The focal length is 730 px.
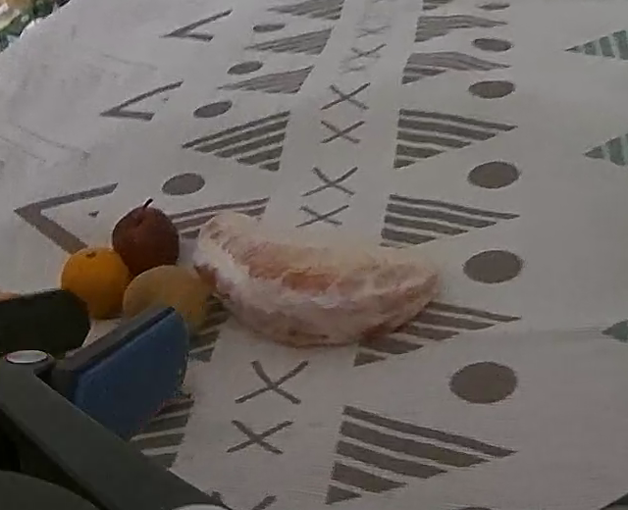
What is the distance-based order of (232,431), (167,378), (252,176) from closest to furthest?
(167,378) → (232,431) → (252,176)

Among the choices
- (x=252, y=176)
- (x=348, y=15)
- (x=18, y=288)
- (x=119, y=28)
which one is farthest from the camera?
(x=119, y=28)

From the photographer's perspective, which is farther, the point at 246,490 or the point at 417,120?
the point at 417,120

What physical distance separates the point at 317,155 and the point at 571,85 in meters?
0.115

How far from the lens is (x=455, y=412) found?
0.203 meters

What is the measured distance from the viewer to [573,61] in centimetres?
31.4

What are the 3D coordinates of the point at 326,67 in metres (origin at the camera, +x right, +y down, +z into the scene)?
(0.005, -0.091, 0.349)

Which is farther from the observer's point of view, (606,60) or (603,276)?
(606,60)

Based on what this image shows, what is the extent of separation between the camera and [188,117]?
33.8cm

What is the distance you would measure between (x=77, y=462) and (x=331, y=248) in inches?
6.95

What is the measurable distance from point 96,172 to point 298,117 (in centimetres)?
9.6

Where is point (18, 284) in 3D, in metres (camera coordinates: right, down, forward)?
(-0.119, 0.015, 0.278)

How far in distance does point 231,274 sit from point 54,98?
0.219 meters

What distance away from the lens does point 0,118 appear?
0.391 m

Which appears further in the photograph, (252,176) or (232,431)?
(252,176)

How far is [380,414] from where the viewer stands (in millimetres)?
208

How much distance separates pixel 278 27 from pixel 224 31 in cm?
3.3

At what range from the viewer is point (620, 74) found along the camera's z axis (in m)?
0.298

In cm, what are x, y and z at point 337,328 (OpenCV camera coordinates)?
(0.7, 2.2, 22.3)

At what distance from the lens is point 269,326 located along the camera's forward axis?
231mm

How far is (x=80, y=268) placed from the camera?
25.3cm

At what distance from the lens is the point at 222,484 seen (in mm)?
201

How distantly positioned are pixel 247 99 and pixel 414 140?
85mm
